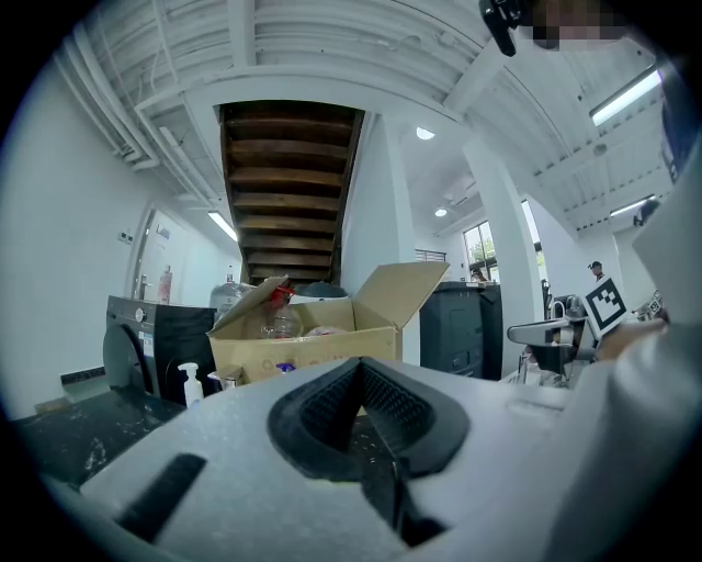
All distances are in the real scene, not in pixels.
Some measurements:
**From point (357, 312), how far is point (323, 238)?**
About 148.5 centimeters, straight-line.

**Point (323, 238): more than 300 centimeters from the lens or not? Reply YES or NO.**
NO

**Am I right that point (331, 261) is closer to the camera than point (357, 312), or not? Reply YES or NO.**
NO

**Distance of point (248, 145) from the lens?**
About 112.9 centimeters from the camera.

